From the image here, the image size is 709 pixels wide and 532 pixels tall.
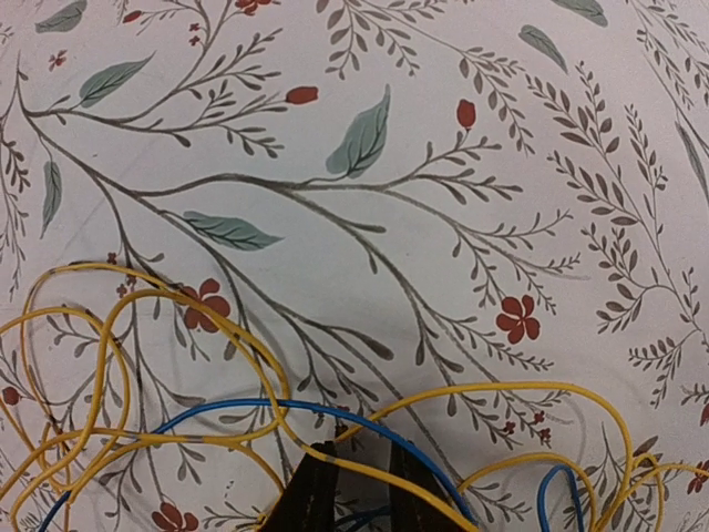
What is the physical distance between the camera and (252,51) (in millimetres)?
107

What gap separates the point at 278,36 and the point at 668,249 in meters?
0.156

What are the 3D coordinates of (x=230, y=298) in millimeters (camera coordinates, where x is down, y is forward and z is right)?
(10, 100, -34)

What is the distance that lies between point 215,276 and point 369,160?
2.13 inches

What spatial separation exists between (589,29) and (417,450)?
0.165 metres

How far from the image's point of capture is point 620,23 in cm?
11.4

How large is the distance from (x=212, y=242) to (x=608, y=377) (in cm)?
13.0

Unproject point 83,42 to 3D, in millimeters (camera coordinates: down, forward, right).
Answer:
(-89, 107, -110)

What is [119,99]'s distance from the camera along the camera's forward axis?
4.11 inches

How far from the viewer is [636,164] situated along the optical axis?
10.8 cm

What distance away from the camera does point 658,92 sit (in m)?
0.111

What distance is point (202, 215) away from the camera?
102 millimetres

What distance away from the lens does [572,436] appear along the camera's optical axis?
3.89 inches

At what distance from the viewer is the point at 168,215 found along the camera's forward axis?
101mm

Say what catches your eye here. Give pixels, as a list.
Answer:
- blue strand (256, 402)
